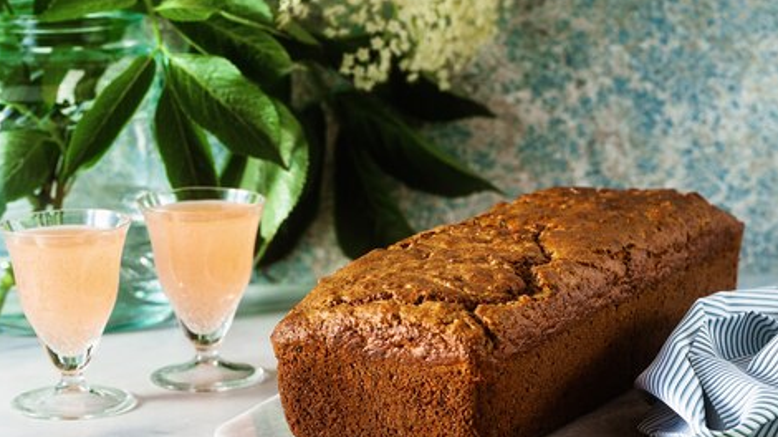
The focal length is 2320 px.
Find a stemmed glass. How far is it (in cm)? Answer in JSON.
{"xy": [68, 303], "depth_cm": 121.6}
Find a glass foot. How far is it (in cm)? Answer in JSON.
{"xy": [73, 403], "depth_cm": 124.7}
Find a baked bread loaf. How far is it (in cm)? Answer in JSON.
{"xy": [497, 321], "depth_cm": 111.4}
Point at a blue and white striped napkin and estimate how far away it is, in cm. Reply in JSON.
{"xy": [740, 373], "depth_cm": 115.7}
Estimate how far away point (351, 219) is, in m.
1.496
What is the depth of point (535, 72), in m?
1.529
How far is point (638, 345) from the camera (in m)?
1.252
